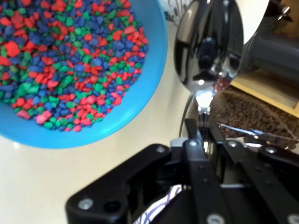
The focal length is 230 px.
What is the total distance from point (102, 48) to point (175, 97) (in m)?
0.189

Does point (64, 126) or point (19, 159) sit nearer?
point (64, 126)

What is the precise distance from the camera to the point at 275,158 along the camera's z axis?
0.110 meters

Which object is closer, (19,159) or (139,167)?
(139,167)

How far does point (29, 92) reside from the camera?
0.208 metres

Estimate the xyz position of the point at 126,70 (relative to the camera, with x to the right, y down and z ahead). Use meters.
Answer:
(-0.025, -0.046, 0.252)

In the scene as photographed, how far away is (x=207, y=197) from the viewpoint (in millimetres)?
77

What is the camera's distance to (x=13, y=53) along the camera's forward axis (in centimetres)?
18.7

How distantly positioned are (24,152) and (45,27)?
0.163 meters

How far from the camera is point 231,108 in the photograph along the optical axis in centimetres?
34.5

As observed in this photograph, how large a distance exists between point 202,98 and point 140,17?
4.82 inches

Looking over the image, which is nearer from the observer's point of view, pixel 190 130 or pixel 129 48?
pixel 190 130

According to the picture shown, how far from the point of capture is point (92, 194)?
8.8cm

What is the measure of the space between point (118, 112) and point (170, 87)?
136mm

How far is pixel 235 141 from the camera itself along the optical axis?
0.419ft

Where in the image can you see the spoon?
(208, 46)

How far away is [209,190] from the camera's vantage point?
0.082 metres

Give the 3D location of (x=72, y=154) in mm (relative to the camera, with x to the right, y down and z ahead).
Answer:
(-109, 61, 329)
